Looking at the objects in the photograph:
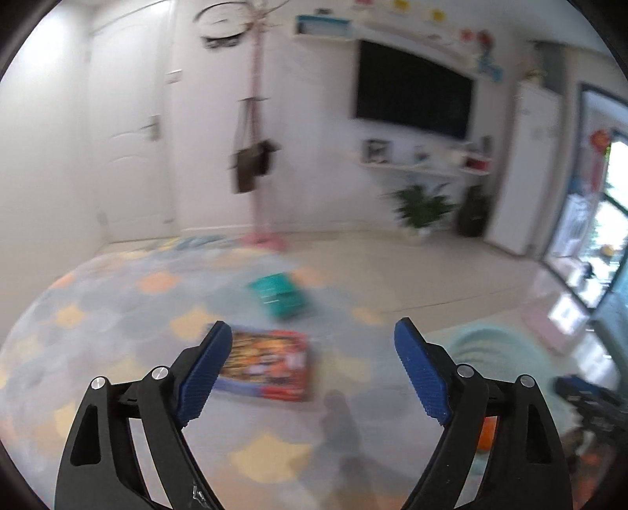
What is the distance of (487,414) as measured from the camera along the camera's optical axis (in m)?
0.055

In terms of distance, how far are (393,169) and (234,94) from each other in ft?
4.164

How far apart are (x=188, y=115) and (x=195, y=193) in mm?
589

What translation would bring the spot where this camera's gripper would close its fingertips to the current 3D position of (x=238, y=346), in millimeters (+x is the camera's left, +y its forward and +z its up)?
(62, 52, -37)

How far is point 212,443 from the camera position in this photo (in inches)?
4.90

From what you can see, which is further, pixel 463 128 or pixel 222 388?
pixel 463 128

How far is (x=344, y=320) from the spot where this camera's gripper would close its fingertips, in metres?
0.116

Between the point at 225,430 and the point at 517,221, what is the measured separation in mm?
2513

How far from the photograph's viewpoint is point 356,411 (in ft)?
0.525

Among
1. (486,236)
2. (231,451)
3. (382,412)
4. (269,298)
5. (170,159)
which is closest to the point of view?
(231,451)

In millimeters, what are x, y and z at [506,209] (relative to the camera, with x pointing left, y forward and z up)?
(-1784, 1669, 461)

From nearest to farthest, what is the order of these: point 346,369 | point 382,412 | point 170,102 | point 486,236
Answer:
point 382,412 < point 346,369 < point 170,102 < point 486,236

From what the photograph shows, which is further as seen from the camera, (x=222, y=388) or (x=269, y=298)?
(x=269, y=298)

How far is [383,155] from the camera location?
1611 mm

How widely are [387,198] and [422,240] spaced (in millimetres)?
437

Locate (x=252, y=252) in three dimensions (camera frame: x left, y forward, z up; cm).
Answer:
(8.2, 32.0, 1.0)

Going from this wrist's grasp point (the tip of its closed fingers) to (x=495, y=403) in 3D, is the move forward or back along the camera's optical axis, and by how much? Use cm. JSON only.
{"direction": "back", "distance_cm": 7.6}

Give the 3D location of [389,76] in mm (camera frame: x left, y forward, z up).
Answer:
(-515, 1230, 1247)

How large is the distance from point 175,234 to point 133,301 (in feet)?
5.986

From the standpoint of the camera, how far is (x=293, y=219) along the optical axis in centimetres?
183.3

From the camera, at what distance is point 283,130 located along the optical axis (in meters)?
1.450

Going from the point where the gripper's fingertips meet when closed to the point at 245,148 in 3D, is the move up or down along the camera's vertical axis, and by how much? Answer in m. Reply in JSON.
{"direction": "up", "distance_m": 0.699}

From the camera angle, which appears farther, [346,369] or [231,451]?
[346,369]

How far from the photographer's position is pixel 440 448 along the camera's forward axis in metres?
0.042

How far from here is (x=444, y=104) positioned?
1.360m

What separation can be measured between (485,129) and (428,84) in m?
0.782

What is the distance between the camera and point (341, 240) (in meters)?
1.806
